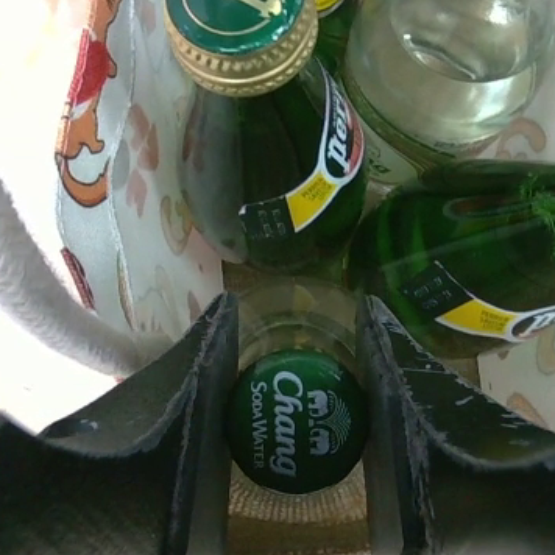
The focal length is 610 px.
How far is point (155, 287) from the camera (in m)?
0.178
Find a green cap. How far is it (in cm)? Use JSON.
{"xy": [296, 412], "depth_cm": 10.8}
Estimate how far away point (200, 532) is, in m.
0.084
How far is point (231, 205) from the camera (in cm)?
17.2
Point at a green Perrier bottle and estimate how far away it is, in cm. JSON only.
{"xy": [480, 253], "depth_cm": 15.6}
